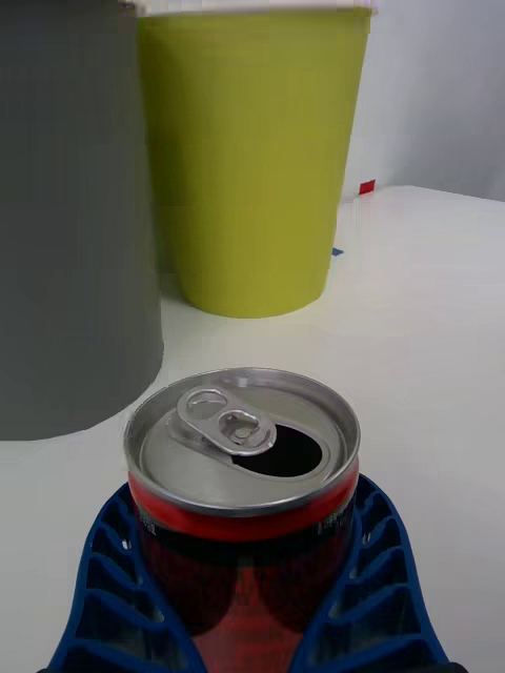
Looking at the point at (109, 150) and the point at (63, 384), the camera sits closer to the point at (109, 150).
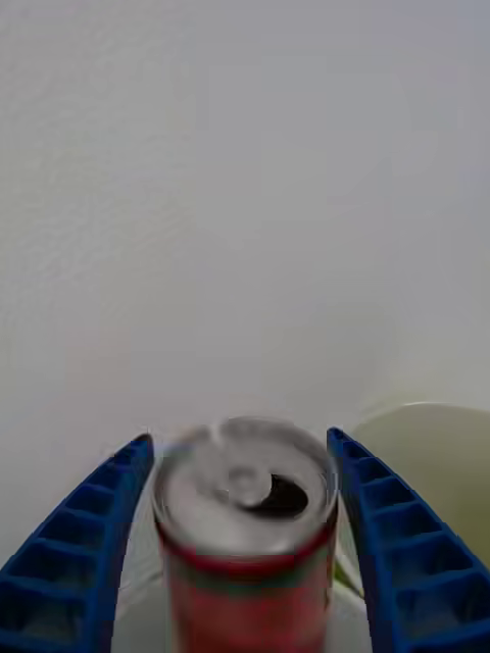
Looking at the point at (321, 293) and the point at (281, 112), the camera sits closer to the point at (281, 112).
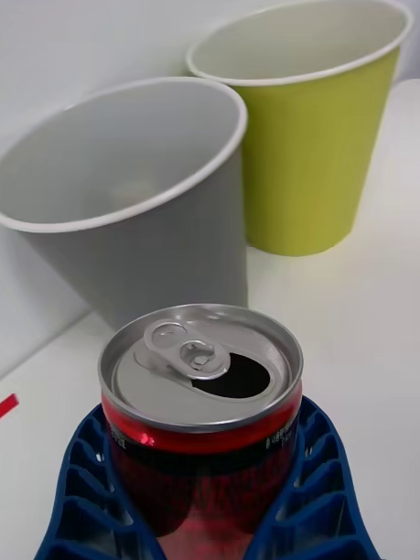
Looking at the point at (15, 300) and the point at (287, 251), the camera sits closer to the point at (15, 300).
